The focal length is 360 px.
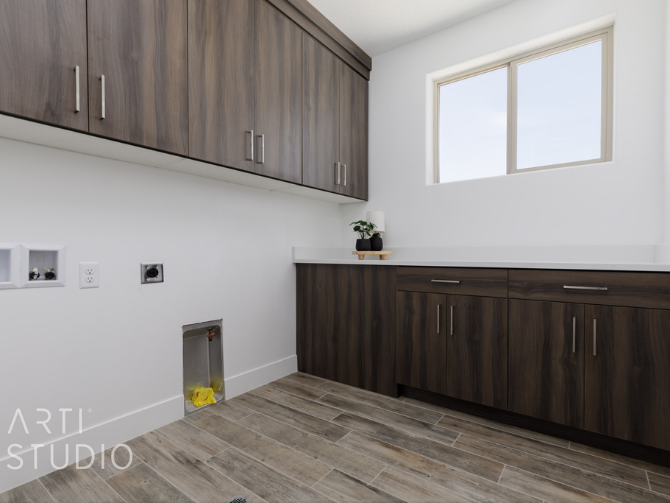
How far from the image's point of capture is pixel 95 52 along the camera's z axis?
4.77 feet

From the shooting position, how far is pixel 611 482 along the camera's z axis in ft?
4.58

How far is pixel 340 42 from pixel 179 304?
7.05ft

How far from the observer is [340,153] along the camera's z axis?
273 centimetres

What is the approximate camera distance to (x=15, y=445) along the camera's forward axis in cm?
150

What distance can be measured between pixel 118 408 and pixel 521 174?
8.77 feet

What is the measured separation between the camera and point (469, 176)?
8.65ft

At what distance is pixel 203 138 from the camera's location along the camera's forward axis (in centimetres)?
182

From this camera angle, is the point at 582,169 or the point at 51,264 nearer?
the point at 51,264

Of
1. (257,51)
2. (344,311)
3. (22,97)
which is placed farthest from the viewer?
(344,311)

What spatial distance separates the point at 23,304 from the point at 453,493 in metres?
1.89

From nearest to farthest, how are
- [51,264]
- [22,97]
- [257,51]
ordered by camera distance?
[22,97], [51,264], [257,51]

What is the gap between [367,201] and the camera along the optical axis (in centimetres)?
306

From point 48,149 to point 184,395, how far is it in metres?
1.44

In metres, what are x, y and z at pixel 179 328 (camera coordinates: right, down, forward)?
(-0.89, 0.44, 2.08)

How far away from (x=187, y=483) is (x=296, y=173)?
5.64ft

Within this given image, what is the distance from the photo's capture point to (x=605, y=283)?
158 cm

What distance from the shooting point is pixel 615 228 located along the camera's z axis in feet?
6.52

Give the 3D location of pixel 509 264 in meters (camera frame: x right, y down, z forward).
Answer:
(0.91, 0.07, 1.82)

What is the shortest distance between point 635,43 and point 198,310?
116 inches

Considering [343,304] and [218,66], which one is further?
[343,304]

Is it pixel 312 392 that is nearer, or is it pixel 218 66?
pixel 218 66

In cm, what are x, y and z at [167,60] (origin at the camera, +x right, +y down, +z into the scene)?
(-77, -88, 168)
